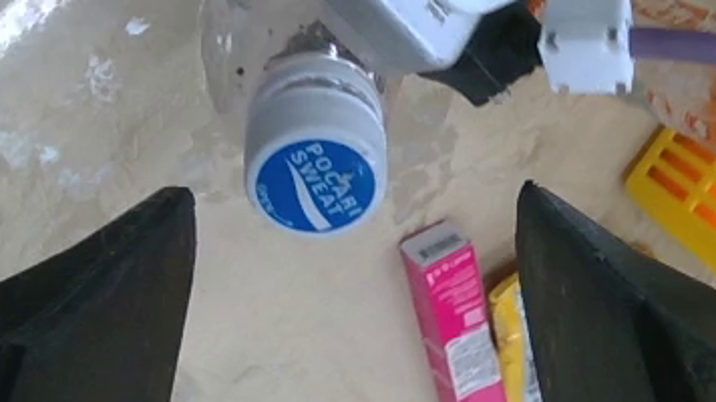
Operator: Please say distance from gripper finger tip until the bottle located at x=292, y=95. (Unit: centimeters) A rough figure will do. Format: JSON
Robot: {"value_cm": 3}
